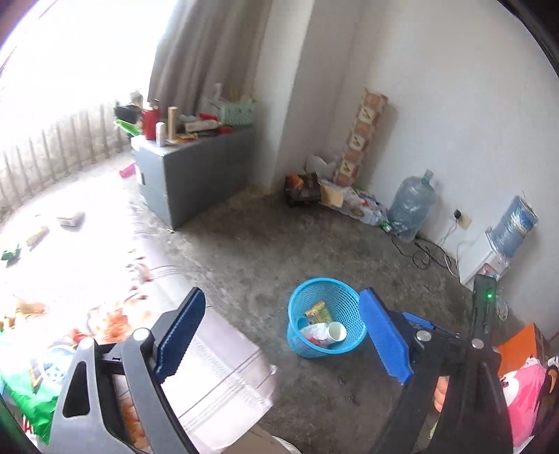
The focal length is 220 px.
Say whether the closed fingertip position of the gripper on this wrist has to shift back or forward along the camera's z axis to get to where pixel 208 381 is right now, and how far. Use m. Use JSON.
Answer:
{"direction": "forward", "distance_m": 0.064}

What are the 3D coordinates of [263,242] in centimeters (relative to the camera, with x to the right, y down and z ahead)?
(-8.0, 3.9, 105.7)

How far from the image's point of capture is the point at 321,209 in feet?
4.491

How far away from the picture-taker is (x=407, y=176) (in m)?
1.313

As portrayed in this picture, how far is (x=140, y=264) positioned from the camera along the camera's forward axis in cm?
28.6

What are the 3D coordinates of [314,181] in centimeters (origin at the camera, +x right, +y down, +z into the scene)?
(21.3, -32.5, 127.0)

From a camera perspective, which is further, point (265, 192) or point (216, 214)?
point (265, 192)

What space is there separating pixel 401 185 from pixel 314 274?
875 millimetres

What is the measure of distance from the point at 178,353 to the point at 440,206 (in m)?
1.703

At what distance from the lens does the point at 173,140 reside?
820mm

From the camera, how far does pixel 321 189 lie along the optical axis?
4.248 ft

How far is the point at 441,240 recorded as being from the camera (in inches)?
52.53

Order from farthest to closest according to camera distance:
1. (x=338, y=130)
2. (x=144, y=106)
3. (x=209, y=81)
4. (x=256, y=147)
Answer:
(x=338, y=130)
(x=256, y=147)
(x=209, y=81)
(x=144, y=106)

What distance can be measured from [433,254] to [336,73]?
145.9 centimetres

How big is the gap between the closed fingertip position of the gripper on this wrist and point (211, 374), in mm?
165

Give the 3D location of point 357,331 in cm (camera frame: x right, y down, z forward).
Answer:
(25.3, 31.4, 61.8)

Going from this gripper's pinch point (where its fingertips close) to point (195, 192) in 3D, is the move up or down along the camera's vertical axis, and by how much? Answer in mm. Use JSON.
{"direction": "up", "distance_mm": 245}

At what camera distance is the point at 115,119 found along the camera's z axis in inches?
40.10

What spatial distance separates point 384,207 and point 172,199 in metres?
1.343

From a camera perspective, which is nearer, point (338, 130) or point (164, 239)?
point (164, 239)

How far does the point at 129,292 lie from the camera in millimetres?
248

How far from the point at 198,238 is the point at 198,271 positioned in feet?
0.636

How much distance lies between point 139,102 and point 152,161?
0.796 metres

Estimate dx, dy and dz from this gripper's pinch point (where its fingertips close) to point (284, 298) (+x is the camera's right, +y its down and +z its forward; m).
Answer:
(0.020, 0.224, 0.727)

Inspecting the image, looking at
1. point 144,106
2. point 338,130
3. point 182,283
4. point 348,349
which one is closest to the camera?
point 182,283

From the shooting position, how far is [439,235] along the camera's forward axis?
4.344 feet

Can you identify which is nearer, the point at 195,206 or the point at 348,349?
the point at 348,349
